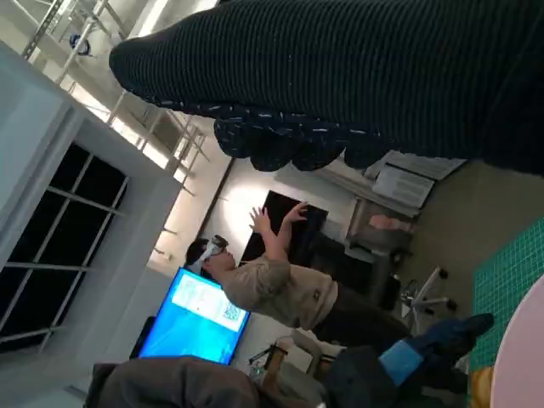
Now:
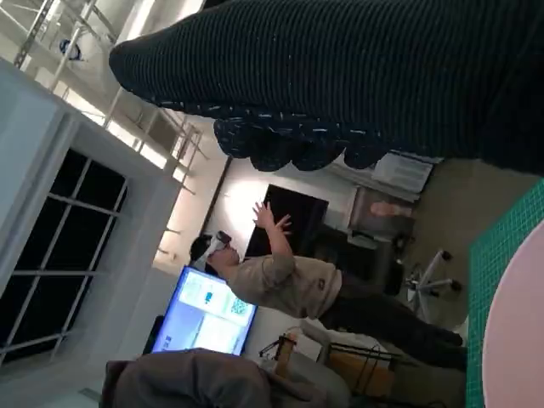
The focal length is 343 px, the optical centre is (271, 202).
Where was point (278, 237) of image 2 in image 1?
[274, 244]
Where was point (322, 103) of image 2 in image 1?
on the gripper
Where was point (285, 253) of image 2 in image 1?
[281, 261]
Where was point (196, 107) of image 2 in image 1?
on the gripper
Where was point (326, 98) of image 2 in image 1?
on the gripper
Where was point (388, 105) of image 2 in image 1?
on the gripper
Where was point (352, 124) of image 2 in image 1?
on the gripper
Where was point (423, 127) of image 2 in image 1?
on the gripper
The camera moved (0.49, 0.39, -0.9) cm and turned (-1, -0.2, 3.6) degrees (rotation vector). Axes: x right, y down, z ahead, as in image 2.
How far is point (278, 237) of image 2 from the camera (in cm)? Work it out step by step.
Match in image 1: (274, 244)
Lens distortion: small
With the camera's turn undone = (274, 244) rotated by (1, 0.2, -3.6) degrees = (278, 238)
Parallax in y = 238 - 237 = 1 px, too small to triangulate
Estimated depth: about 142.0 cm
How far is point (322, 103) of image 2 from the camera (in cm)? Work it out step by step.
Match in image 1: it moves with the camera, so can't triangulate
Estimated depth: about 6.7 cm
